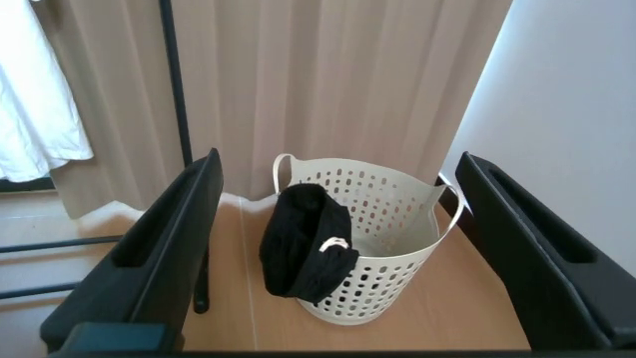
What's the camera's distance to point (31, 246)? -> 930 millimetres
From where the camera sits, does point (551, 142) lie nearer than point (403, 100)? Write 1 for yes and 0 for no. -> 1
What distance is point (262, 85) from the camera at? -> 945 millimetres
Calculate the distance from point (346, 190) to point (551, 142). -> 592 millimetres
